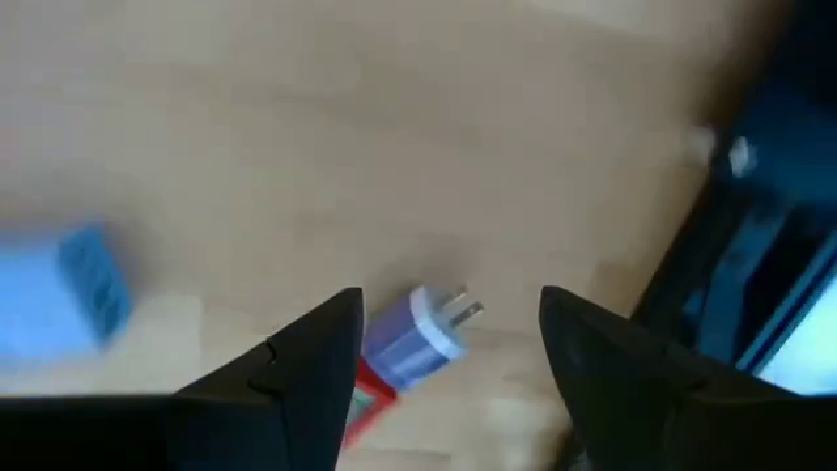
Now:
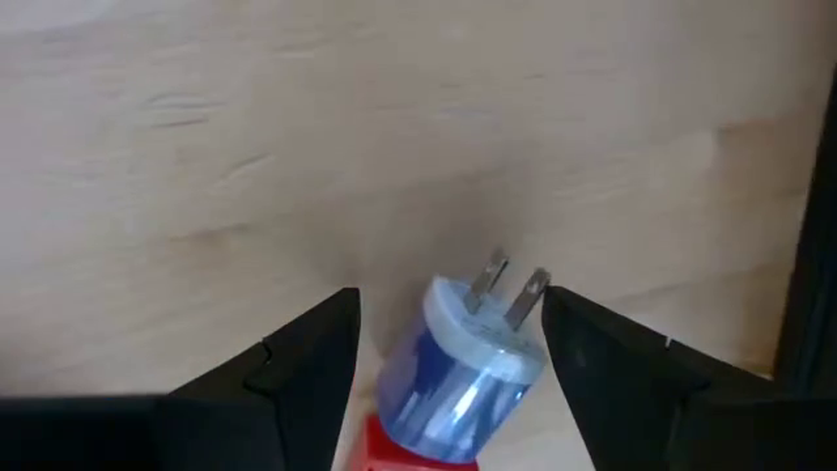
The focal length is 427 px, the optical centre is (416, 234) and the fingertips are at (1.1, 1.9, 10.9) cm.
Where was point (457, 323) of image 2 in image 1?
[427, 314]
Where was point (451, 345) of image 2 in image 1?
[420, 325]
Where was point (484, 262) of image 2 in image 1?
[451, 289]
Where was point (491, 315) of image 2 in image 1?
[444, 318]
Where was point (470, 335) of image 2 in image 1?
[431, 323]
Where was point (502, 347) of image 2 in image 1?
[444, 335]
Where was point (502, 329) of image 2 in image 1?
[447, 326]
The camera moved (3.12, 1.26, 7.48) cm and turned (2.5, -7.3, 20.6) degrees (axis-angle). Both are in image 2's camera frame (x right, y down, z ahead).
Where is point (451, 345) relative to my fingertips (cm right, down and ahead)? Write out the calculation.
Same point in image 1: (420, 325)
Lens distortion: small
Corrected for the turn = (420, 325) rotated by (-2.5, 7.3, -20.6) degrees = (510, 328)
Disparity in x = 510 - 451 = 59 px
Pixels from centre = 510 - 416 = 94 px
Depth = (focal length · move right - pixels from centre · move ahead) / disparity = (427 · 3.12 - 94 · 7.48) / 59 = (1332.24 - 703.12) / 59 = 629.12 / 59 = 10.7 cm
Right of the camera = (x - centre x) · depth / focal length = (451 - 416) · 10.7 / 427 = 0.9 cm
Down from the camera = (y - centre y) · depth / focal length = (345 - 234) · 10.7 / 427 = 2.8 cm
From the fingertips = (right, down, depth) - fingertips = (0.9, 2.8, 10.7) - (1.1, 1.9, 10.9) = (-0.2, 0.9, -0.2) cm
Is that point where the fingertips would close? yes
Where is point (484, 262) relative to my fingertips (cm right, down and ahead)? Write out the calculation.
Same point in image 1: (451, 289)
Lens distortion: small
Corrected for the turn = (451, 289) rotated by (-2.5, 7.3, -20.6) degrees = (527, 283)
Disparity in x = 527 - 484 = 43 px
Pixels from centre = 527 - 416 = 111 px
Depth = (focal length · move right - pixels from centre · move ahead) / disparity = (427 · 3.12 - 111 · 7.48) / 43 = (1332.24 - 830.28) / 43 = 501.96 / 43 = 11.7 cm
Right of the camera = (x - centre x) · depth / focal length = (484 - 416) · 11.7 / 427 = 1.9 cm
Down from the camera = (y - centre y) · depth / focal length = (262 - 234) · 11.7 / 427 = 0.8 cm
From the fingertips = (right, down, depth) - fingertips = (1.9, 0.8, 11.7) - (1.1, 1.9, 10.9) = (0.8, -1.1, 0.8) cm
Is that point where the fingertips would close? maybe
